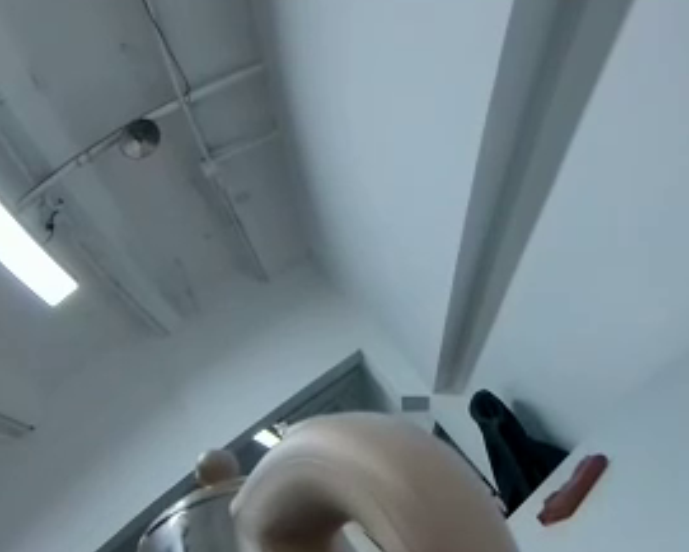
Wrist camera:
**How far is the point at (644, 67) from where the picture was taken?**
0.607 m

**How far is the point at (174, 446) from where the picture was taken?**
2.743 m

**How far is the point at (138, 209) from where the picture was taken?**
2.604 m

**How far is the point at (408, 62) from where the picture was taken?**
1.084 m

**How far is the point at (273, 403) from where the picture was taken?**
2.815 m

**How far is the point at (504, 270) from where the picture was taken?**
1.401 m

